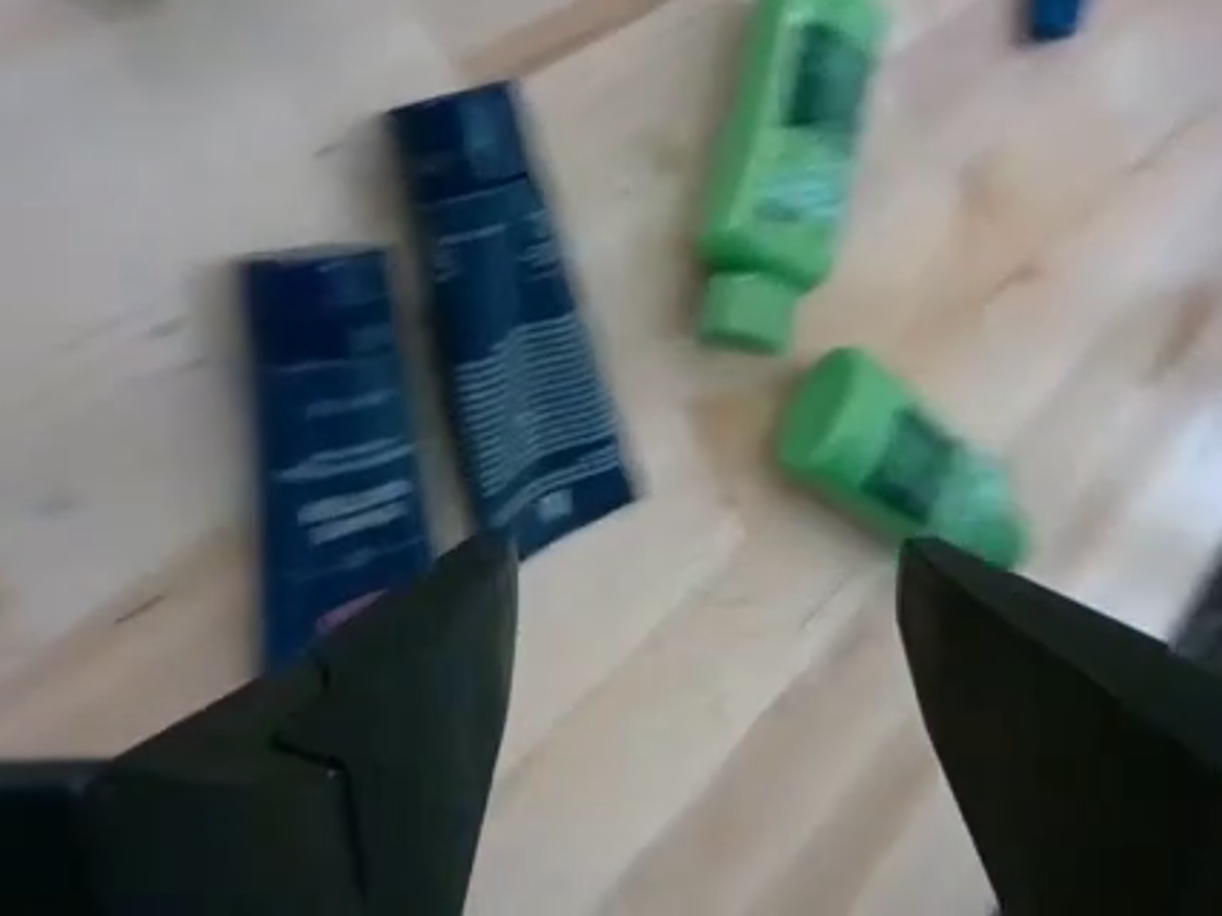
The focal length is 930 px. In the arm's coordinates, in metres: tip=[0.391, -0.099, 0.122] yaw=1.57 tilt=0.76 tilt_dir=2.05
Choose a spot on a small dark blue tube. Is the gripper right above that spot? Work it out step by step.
Small dark blue tube: pixel (341, 533)
Where the gripper would land: (384, 501)
Error right in the image ≈ -0.008 m
Error up in the image ≈ -0.006 m
Image right, in the arm's axes = (cos(yaw), sin(yaw)) = (cos(1.57), sin(1.57)) = (0.001, 1.000)
Image up, in the arm's axes = (-sin(yaw), cos(yaw)) = (-1.000, 0.001)
Move = error right × image right + error up × image up = -0.008 × (0.001, 1.000) + (-0.006) × (-1.000, 0.001) = (0.006, -0.008) m
Target = tip + move = (0.391, -0.099) + (0.006, -0.008) = (0.397, -0.107) m
Distance to move = √(0.006² + (-0.008)²) = 0.010 m
Lined up (within 0.02 m)? 0.010 < 0.02, so yes
